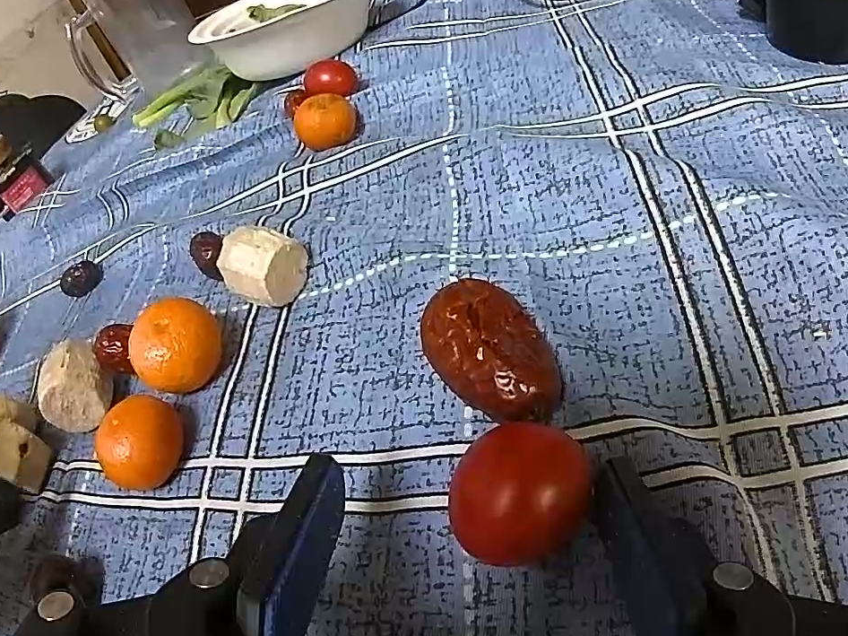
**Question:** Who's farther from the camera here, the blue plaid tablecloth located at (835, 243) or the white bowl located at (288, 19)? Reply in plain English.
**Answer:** Between the blue plaid tablecloth located at (835, 243) and the white bowl located at (288, 19), the more distant from the lens is the white bowl.

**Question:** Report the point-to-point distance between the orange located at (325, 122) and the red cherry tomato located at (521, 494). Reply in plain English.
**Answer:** The orange located at (325, 122) and the red cherry tomato located at (521, 494) sit about 21.8 cm from each other.

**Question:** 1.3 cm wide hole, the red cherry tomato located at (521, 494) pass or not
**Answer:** no

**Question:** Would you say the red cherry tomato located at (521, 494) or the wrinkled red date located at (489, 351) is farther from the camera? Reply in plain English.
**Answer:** In terms of distance to the camera, between the red cherry tomato located at (521, 494) and the wrinkled red date located at (489, 351) the larger belongs to the wrinkled red date.

